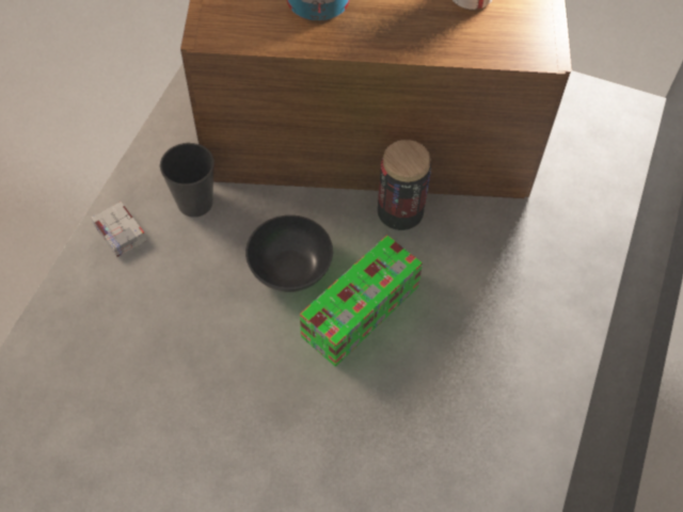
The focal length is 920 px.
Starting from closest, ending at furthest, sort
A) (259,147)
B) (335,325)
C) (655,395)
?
(655,395) < (335,325) < (259,147)

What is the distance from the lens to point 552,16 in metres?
1.246

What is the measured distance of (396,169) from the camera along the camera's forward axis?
128.9cm

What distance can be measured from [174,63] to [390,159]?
164.3 cm

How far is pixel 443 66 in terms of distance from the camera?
1.195 meters

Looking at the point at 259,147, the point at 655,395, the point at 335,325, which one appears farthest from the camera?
the point at 259,147

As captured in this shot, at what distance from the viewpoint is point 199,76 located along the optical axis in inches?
48.77

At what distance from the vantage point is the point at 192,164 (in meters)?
1.394

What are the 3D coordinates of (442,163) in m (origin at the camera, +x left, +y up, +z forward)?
(-0.152, 0.139, 1.374)

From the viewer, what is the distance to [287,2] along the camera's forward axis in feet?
4.058

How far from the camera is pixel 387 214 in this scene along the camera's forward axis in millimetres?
1375

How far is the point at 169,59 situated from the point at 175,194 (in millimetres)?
1537

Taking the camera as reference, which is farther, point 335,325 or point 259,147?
point 259,147

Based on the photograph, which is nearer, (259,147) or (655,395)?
(655,395)

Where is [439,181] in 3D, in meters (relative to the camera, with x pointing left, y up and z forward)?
(-0.151, 0.115, 1.413)

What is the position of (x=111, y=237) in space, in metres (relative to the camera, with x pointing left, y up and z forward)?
(0.339, 0.028, 1.362)

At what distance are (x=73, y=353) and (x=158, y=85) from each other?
1.581m

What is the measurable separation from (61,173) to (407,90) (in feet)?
5.167

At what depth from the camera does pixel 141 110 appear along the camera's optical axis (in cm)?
267.8

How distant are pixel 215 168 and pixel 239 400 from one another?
0.372 metres

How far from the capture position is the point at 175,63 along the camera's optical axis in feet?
9.101

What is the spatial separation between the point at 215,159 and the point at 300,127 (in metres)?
0.158
